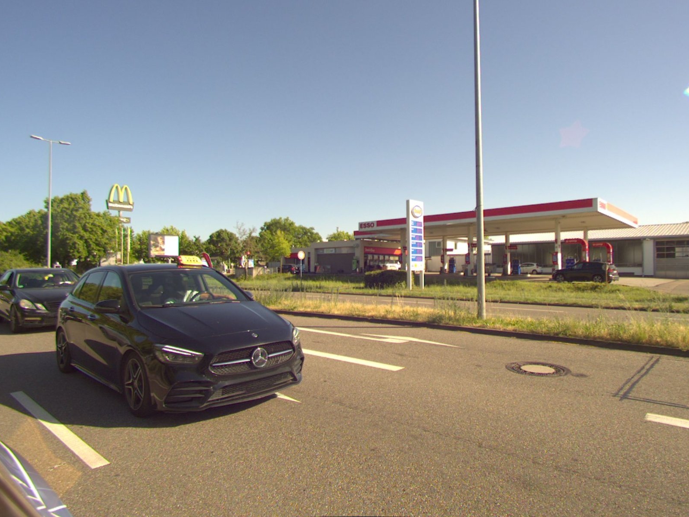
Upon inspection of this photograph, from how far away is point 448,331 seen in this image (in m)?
9.37

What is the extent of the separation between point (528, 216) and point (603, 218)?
6990 millimetres

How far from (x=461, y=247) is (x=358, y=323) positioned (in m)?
65.9

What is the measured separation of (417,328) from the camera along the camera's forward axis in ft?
32.2

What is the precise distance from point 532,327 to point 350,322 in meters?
4.41

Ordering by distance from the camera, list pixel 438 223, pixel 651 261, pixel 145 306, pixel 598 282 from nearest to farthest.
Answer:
pixel 145 306 → pixel 598 282 → pixel 438 223 → pixel 651 261

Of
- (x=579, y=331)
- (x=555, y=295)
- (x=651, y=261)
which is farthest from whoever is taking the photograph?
(x=651, y=261)

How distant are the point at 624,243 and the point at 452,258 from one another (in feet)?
73.8

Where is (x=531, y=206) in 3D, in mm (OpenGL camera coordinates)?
(14750, 4008, -33225)

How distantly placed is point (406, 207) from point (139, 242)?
205 feet

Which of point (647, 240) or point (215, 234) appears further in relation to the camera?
point (215, 234)

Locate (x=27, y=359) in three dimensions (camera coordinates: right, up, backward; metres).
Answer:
(-5.21, -1.61, -7.33)

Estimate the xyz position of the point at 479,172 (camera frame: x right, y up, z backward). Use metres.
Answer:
(3.11, 1.92, -9.70)

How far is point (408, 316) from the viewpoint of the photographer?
10.6 m

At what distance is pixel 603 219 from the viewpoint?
118 ft

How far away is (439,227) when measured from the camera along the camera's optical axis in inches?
1648

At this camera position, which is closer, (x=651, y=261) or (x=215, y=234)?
(x=651, y=261)

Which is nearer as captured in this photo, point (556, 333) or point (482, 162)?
point (556, 333)

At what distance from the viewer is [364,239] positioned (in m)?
56.5

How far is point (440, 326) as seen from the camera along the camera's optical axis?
9.58m

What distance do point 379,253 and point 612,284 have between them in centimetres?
3330

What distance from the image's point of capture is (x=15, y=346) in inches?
339

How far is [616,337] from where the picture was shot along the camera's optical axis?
7.42 meters
